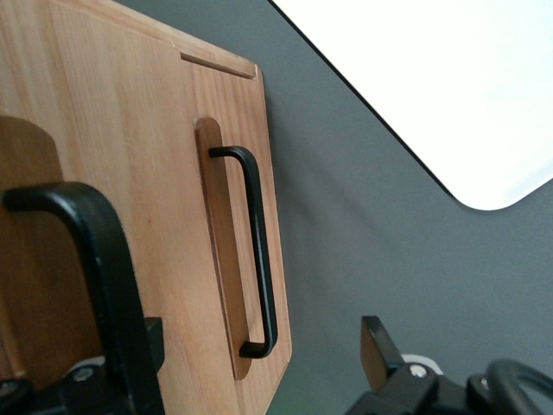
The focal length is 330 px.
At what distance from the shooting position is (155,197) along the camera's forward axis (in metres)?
0.183

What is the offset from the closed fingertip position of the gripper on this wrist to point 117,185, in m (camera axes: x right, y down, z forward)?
(-0.068, -0.064, 0.003)

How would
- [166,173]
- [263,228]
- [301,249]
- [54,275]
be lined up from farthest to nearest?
[301,249], [263,228], [166,173], [54,275]

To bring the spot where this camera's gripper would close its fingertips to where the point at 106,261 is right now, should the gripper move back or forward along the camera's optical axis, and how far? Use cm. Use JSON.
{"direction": "back", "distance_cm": 5.0}

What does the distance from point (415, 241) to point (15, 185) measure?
1.046 ft

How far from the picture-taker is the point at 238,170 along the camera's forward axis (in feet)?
0.911

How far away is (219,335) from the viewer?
0.237m

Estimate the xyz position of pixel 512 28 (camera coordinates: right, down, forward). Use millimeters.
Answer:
(188, -145, 267)

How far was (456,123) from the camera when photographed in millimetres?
296

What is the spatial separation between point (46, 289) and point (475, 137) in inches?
12.77

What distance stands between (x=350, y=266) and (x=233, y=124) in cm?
19.6

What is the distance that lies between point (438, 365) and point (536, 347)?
0.302ft

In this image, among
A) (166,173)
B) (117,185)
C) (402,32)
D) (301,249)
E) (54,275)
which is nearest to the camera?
(54,275)

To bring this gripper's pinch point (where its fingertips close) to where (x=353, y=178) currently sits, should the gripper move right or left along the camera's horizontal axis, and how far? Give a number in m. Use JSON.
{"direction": "right", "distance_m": 0.084}

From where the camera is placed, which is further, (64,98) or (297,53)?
(297,53)

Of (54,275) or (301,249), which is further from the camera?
(301,249)

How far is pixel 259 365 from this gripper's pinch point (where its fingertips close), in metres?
0.178

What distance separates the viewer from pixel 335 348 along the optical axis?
39.3 centimetres

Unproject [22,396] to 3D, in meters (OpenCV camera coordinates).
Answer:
(-0.070, 0.051, 0.090)

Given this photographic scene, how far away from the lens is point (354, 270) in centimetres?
36.2

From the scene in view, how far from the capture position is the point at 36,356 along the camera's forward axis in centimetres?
11.3

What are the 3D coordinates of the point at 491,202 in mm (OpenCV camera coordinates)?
(191, -5, 299)

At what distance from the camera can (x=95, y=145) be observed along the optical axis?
5.78 inches

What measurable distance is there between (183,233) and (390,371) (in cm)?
14.3

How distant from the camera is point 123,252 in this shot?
4.40 inches

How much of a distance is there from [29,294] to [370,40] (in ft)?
1.027

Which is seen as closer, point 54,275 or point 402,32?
point 54,275
